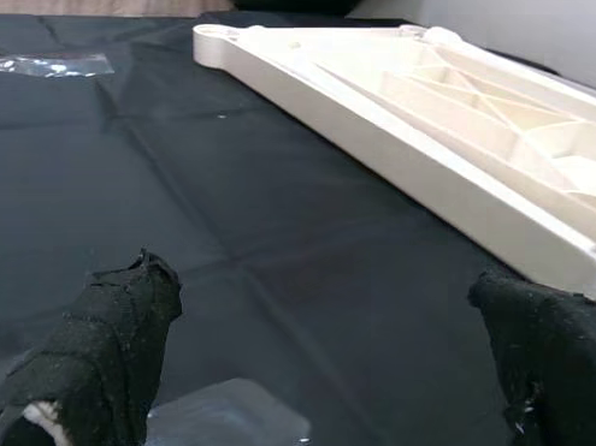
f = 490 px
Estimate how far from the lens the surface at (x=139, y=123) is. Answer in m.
about 0.382 metres

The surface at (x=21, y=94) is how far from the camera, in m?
about 0.391 metres

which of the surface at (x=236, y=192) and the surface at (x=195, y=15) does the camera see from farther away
the surface at (x=195, y=15)

